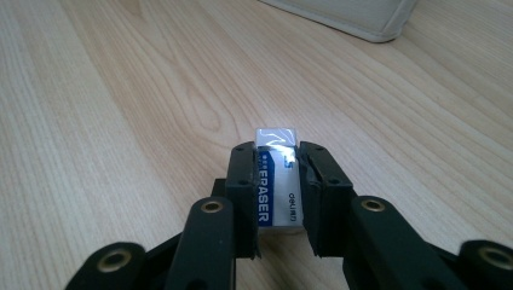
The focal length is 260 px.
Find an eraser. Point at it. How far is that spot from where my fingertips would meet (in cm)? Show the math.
Where the fingertips would meet: at (276, 160), depth ≈ 11.2 cm
Eraser: at (277, 181), depth ≈ 8.5 cm
Ahead = object depth - fingertip depth = 8.5 - 11.2 = -2.7 cm
Right of the fingertips ≈ -0.2 cm
Down from the fingertips ≈ 0.5 cm
Straight-line distance = sqrt(ahead^2 + right^2 + down^2) = sqrt((-2.7)^2 + (-0.2)^2 + 0.5^2) = 2.8 cm
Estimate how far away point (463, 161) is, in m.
0.120
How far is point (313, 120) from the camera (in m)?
0.130
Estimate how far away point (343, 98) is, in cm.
13.8
